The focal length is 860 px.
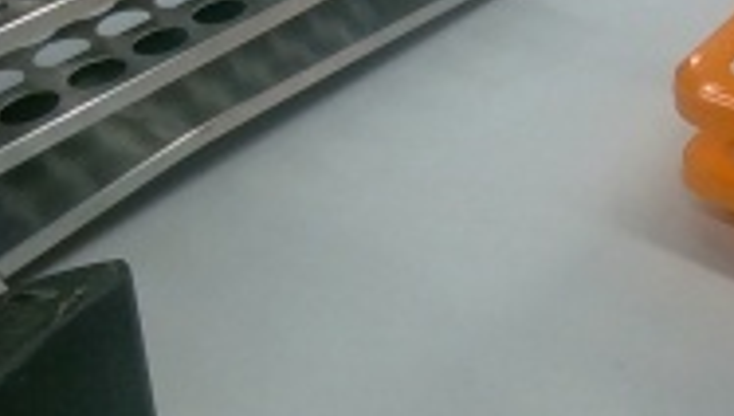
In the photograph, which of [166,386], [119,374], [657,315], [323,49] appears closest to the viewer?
[119,374]

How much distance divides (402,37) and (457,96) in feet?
0.173

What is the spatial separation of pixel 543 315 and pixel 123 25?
17.5 centimetres

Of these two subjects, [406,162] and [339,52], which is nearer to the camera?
[406,162]

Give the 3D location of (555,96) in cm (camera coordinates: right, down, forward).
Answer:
(6.8, -4.0, 30.6)

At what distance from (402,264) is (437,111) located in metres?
0.080

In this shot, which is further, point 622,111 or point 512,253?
point 622,111

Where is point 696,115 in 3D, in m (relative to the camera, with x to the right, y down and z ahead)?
(0.085, -0.024, 0.214)

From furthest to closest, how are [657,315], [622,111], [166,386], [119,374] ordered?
[622,111] > [166,386] > [657,315] > [119,374]

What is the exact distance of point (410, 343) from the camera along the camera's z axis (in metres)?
0.228

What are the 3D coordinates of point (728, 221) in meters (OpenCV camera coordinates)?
(0.105, 0.003, 0.236)

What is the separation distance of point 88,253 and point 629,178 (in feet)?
0.571

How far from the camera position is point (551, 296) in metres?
0.230

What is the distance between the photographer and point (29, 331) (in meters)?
0.076

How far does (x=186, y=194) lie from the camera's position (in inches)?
12.02

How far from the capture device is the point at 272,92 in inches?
12.45

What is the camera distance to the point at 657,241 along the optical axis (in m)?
0.237

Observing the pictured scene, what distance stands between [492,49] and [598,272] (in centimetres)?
13.4

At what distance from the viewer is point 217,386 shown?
0.232 meters

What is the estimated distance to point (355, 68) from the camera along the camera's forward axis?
34.8 cm

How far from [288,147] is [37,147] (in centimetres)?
8.2

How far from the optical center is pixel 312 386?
224 millimetres

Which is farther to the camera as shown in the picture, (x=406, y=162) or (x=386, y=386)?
(x=406, y=162)
